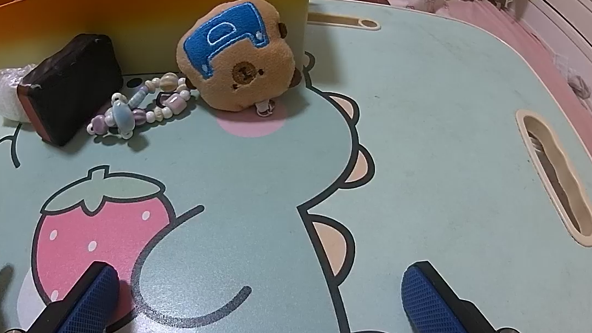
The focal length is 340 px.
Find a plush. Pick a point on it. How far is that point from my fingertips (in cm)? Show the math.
Where the fingertips would meet: pixel (260, 264), depth ≈ 12.9 cm
Plush: pixel (234, 55), depth ≈ 14.2 cm
Ahead = object depth − fingertip depth = 14.2 − 12.9 = 1.3 cm
Right of the fingertips ≈ -1.2 cm
Down from the fingertips ≈ -8.7 cm
Total distance = √(ahead² + right² + down²) = √(1.3² + (-1.2)² + (-8.7)²) = 8.9 cm
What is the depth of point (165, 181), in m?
0.139
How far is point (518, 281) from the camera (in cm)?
10.3
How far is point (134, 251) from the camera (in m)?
0.119
